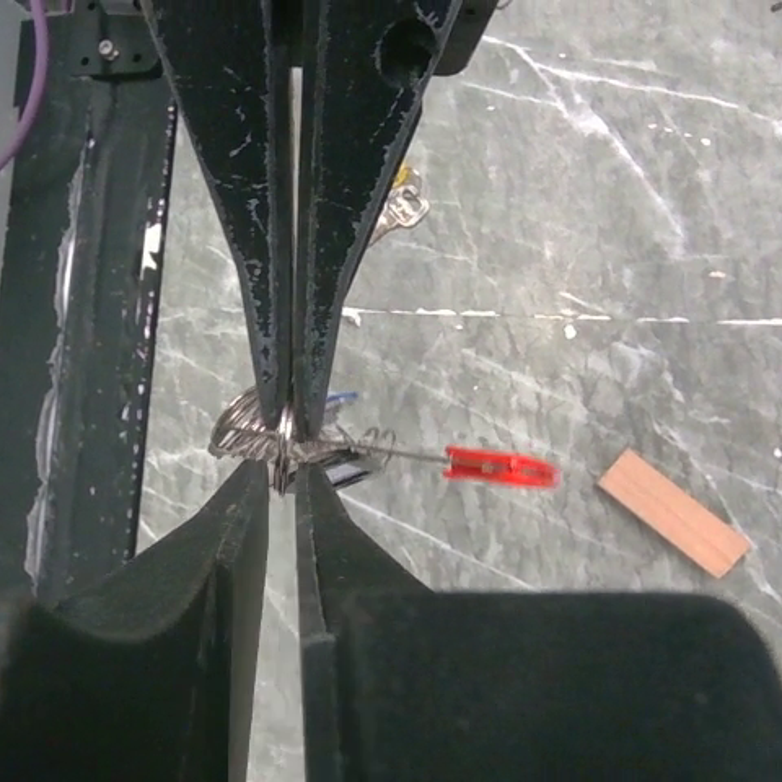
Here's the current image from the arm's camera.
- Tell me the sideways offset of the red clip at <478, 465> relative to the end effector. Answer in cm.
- 10.3 cm right
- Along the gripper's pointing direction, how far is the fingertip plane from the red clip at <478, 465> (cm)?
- 14.4 cm
